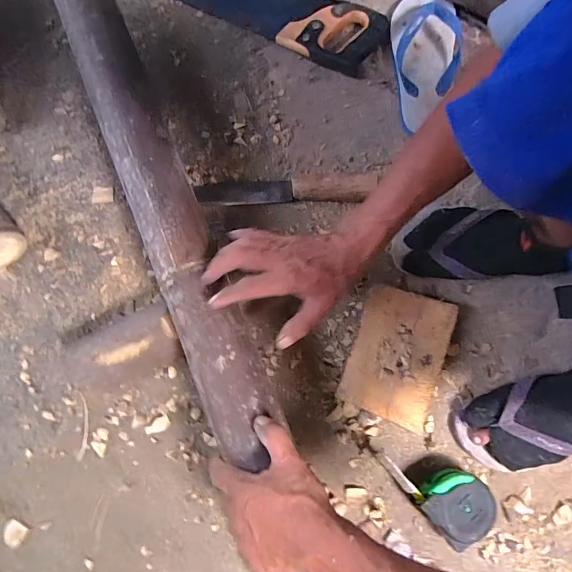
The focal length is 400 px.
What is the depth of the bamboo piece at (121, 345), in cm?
51.4
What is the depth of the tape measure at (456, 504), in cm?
48.9
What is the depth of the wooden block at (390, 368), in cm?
52.7
